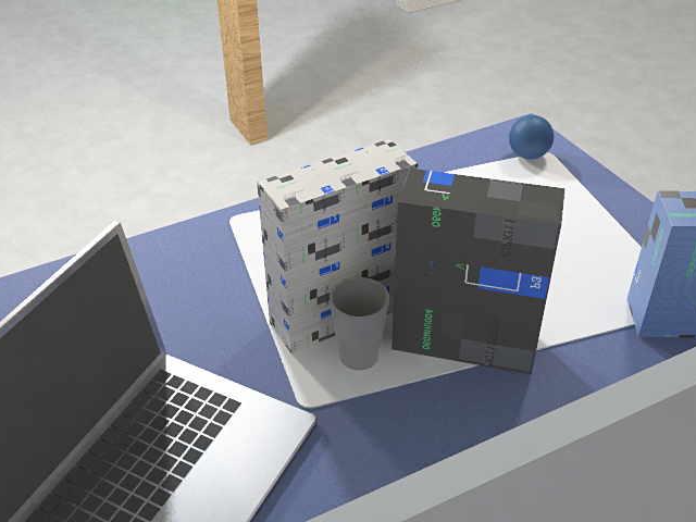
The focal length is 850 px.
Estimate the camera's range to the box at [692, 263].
95.8 cm
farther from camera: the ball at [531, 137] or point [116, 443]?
the ball at [531, 137]
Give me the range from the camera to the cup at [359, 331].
94.2 cm
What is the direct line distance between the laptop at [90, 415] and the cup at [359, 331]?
30.3 cm
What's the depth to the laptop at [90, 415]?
90.2 cm
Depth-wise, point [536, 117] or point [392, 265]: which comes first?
point [392, 265]
